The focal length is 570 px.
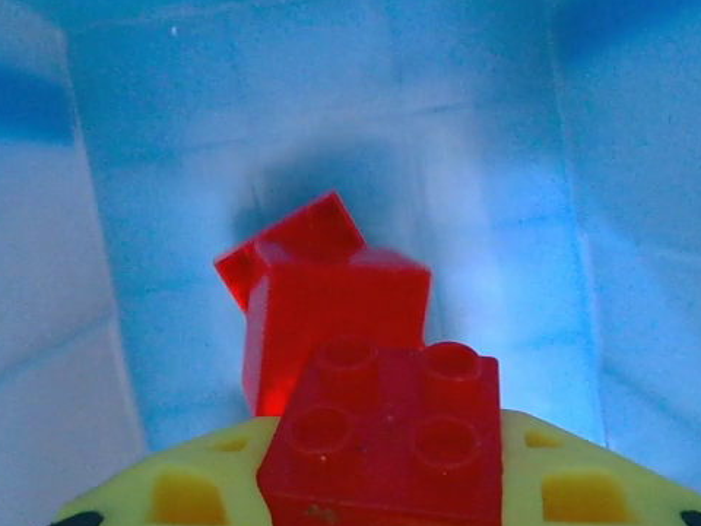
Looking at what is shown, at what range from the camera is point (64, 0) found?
0.408ft

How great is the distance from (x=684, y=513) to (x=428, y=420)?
0.097 feet

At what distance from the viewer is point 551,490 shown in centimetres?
6.8

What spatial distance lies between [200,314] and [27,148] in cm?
5.7

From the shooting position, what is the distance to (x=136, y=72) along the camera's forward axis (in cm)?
14.3

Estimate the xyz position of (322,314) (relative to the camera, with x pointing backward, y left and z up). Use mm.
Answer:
(-109, 5, -10)

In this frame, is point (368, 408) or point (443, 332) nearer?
point (368, 408)

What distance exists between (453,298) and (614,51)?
7.2 centimetres

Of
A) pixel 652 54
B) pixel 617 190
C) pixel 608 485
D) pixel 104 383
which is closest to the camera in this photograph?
pixel 608 485

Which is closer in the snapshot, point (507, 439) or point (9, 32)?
point (507, 439)

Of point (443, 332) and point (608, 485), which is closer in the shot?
point (608, 485)

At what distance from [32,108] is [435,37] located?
0.311 ft

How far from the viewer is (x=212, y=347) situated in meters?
0.154

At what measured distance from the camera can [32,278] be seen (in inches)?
4.77

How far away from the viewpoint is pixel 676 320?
0.114 meters

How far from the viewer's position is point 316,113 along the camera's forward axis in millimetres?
146

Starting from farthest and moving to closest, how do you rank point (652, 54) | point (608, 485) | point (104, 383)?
1. point (104, 383)
2. point (652, 54)
3. point (608, 485)

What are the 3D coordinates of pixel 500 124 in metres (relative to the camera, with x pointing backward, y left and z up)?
(-0.147, -0.039, 0.036)

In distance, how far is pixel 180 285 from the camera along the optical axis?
0.496 ft

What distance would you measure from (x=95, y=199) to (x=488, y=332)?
0.108 metres

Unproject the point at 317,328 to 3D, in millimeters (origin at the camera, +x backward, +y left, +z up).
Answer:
(-109, 6, -12)

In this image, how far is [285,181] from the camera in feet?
0.486

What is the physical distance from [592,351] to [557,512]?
96 millimetres
